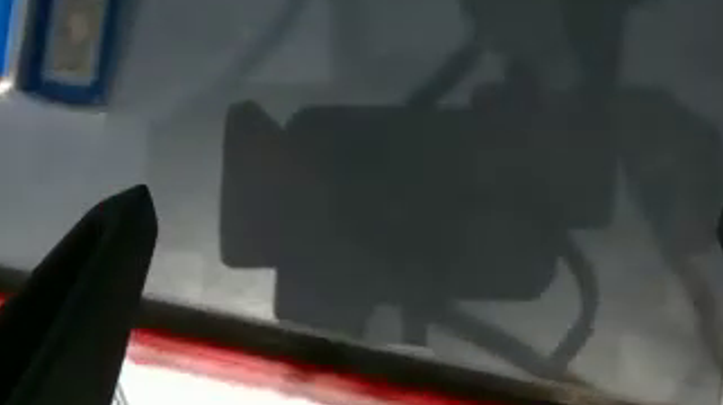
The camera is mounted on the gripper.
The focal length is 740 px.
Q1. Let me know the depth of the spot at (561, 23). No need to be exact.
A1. It's 18 centimetres away.

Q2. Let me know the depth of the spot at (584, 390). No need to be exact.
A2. It's 18 centimetres away.

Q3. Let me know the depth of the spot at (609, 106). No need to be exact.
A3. It's 18 centimetres away.

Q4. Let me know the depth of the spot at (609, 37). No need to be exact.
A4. It's 18 centimetres away.

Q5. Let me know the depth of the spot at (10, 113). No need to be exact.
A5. It's 18 centimetres away.

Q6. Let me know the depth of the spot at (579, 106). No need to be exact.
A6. It's 18 centimetres away.

